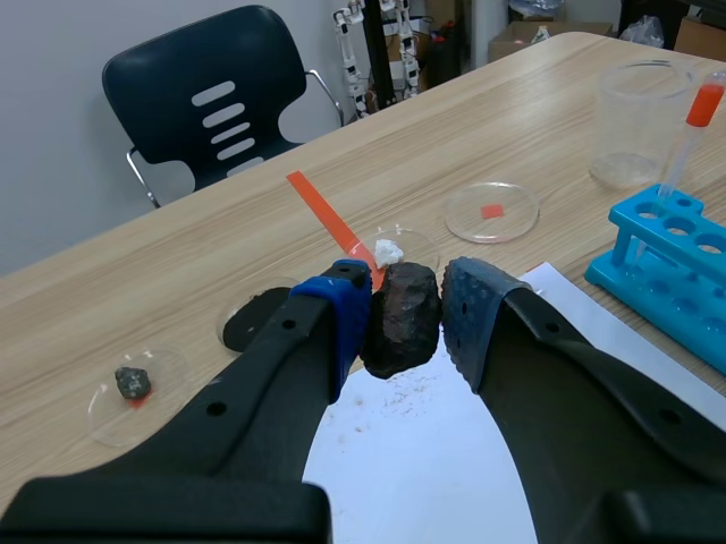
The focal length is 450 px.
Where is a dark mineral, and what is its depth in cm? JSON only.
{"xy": [402, 339], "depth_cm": 13.7}
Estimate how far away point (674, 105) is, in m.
0.368
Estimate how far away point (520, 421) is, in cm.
10.6
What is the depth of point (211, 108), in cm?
105.2
